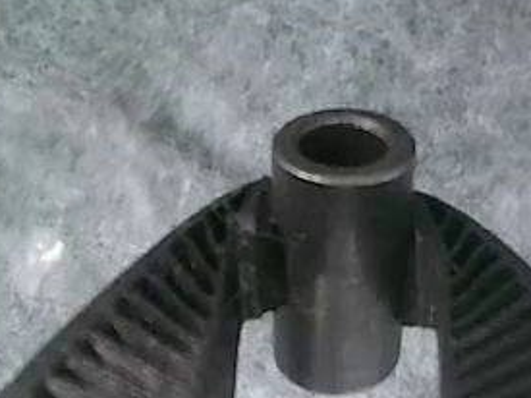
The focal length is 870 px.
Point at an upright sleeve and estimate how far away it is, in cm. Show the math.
Location: (338, 286)
Opposite edges: (326, 111), (351, 392)
Span in the image = √((351 − 326)² + (392 − 111)²) = 282 px
Real span ≈ 3.9 cm
Depth = focal length × real span / span in the image = 870 × 3.9 / 282 = 12.0 cm
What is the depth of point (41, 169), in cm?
14.6
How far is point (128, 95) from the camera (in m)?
0.14
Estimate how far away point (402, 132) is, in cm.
12.0
